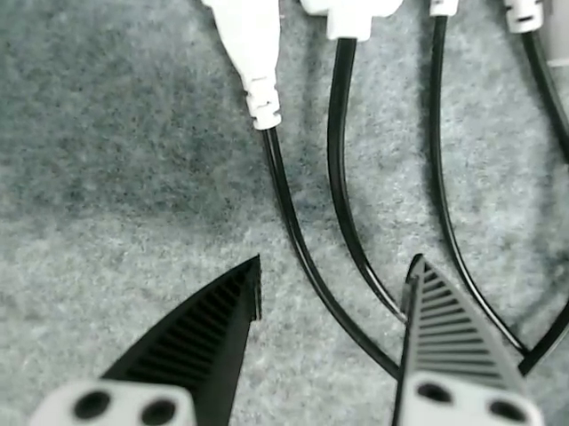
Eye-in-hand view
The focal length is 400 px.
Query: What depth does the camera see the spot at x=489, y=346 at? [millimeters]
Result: roughly 85 mm
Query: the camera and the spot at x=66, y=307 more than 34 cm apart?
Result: no
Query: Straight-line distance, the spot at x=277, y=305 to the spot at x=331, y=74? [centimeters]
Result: roughly 7.9 cm
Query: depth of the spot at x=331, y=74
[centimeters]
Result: roughly 12.2 cm
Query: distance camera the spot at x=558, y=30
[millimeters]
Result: roughly 109 mm
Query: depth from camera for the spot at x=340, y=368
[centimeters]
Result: roughly 14.7 cm
